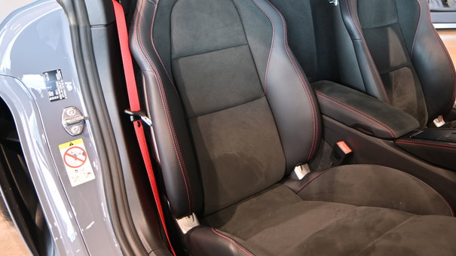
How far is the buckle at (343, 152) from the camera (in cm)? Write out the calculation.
Endpoints: (342, 140), (342, 165)
True size ≈ 7.5 cm
Size in the image = 165 − 140 = 25 px
Focal length ≈ 390 px
Depth = focal length × true size ÷ size in the image = 390 × 7.5 ÷ 25 = 117.0 cm
